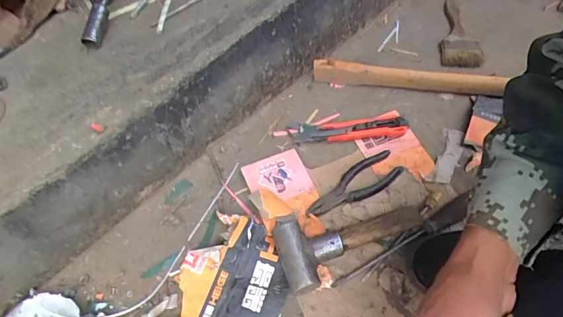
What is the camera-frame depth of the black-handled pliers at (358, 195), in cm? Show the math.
Opposite edges: (318, 216), (399, 166)
Actual size parallel to the image plane ~ 14.0 cm
Apparent size = sqrt((399 - 318)**2 + (216 - 166)**2) = 95 px
Focal length ~ 400 px
Distance = focal length * actual size / apparent size = 400 * 14.0 / 95 = 58.9 cm
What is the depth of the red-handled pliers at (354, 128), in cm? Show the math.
Opposite edges: (287, 135), (408, 125)
Actual size parallel to the image plane ~ 19.7 cm
Apparent size = sqrt((408 - 287)**2 + (135 - 125)**2) = 121 px
Distance = focal length * actual size / apparent size = 400 * 19.7 / 121 = 65.1 cm
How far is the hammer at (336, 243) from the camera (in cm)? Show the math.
Opposite edges: (279, 259), (418, 209)
Actual size parallel to the image plane ~ 20.0 cm
Apparent size = sqrt((418 - 279)**2 + (259 - 209)**2) = 148 px
Distance = focal length * actual size / apparent size = 400 * 20.0 / 148 = 54.1 cm
